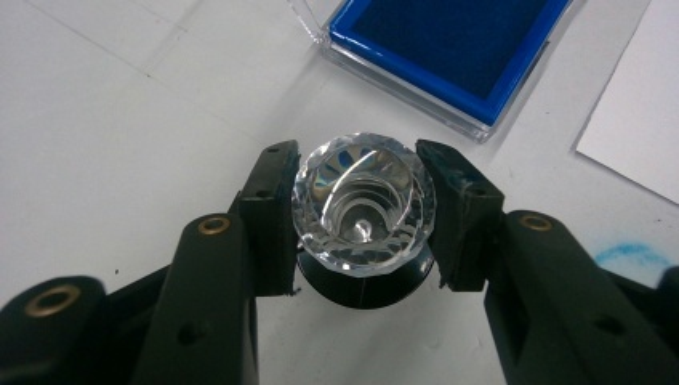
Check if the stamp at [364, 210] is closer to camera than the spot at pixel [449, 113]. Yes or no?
yes
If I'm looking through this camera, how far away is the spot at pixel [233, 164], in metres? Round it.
roughly 0.16 m
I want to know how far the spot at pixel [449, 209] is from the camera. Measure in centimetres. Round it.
roughly 9 cm
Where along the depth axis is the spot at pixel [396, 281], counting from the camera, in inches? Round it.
roughly 4 in
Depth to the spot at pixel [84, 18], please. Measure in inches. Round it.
roughly 7 in
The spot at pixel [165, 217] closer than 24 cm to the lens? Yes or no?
yes
